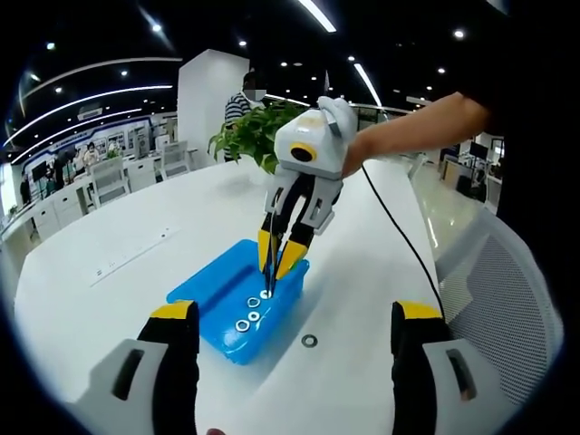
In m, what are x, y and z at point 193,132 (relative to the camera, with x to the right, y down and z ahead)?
(-1.798, -1.532, 2.830)

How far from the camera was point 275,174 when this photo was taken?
0.769 ft

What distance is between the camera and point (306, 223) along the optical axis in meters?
0.209

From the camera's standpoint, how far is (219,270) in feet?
0.863

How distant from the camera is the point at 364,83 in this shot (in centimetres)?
390.5

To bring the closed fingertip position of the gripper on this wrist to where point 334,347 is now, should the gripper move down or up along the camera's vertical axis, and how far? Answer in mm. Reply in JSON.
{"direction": "down", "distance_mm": 99}

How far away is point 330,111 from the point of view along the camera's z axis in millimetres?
170

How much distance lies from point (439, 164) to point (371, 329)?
6.027 m

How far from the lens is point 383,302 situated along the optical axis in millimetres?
252

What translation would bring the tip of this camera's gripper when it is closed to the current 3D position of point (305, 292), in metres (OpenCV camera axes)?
(0.014, 0.054, 0.163)

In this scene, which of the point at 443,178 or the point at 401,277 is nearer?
the point at 401,277

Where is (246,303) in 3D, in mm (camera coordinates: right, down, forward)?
(-68, 121, 250)

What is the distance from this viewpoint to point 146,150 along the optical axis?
2291mm

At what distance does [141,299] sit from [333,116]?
378 mm

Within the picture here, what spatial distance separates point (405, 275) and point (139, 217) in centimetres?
74.1

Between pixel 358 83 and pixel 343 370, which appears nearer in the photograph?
pixel 343 370

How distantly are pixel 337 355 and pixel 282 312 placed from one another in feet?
0.297

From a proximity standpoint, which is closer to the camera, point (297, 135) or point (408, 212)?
point (297, 135)

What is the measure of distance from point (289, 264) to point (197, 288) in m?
0.138

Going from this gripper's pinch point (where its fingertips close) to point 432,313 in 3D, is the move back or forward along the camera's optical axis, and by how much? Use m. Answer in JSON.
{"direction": "back", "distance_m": 0.042}

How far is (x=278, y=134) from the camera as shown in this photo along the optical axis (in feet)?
0.574

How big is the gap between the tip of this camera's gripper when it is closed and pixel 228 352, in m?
0.094

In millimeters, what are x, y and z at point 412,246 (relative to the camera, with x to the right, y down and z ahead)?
(276, 64, 383)

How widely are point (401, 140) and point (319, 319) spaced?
0.902ft

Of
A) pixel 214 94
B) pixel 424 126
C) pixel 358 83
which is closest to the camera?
pixel 424 126

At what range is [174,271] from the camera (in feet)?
0.967

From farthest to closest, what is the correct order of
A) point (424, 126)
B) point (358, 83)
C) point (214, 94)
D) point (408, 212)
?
point (358, 83) → point (214, 94) → point (408, 212) → point (424, 126)
